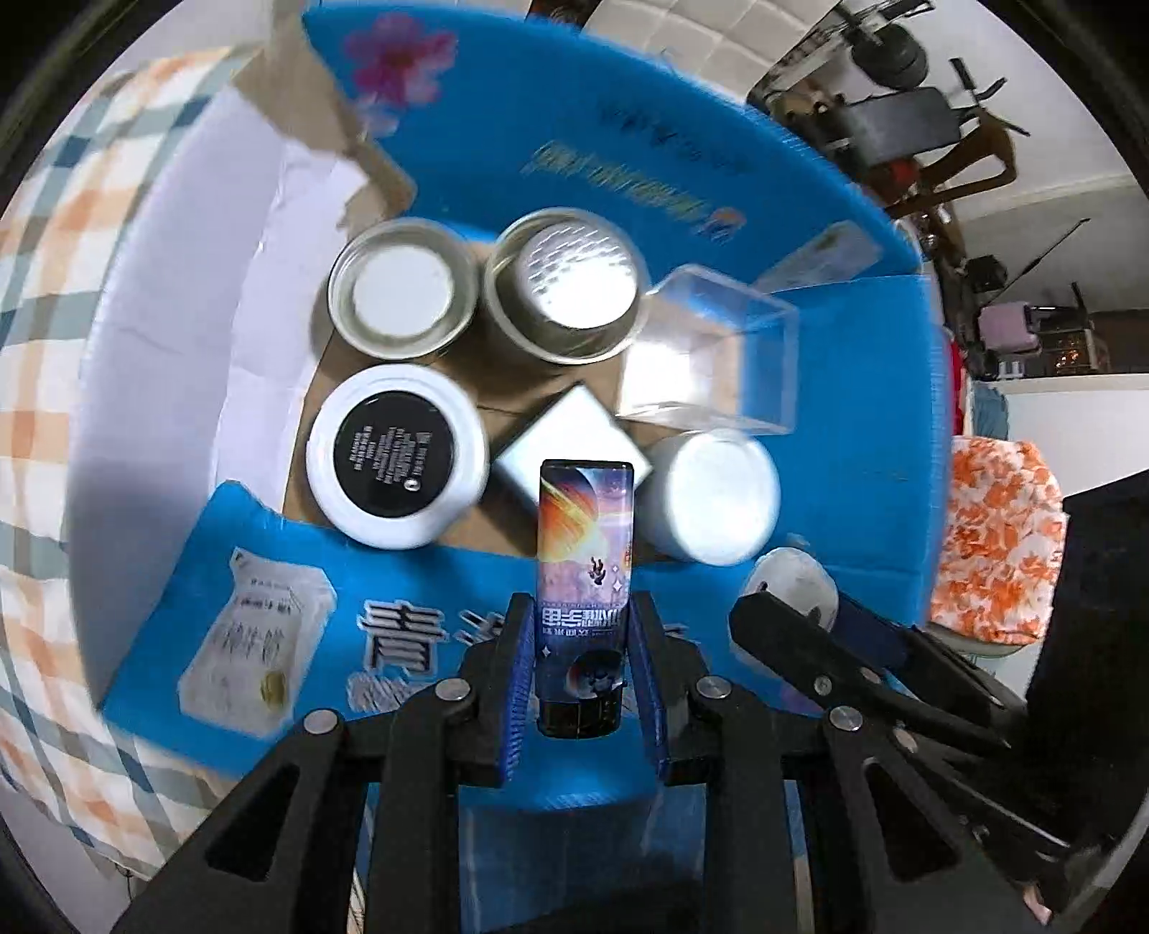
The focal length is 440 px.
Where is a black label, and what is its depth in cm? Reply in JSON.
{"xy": [396, 453], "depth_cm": 15.7}
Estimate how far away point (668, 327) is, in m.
0.23
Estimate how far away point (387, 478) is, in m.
0.16
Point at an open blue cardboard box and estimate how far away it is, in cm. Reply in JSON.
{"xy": [719, 195], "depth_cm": 16.1}
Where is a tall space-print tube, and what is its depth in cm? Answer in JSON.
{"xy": [586, 568], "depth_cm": 9.8}
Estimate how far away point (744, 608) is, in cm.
12.2
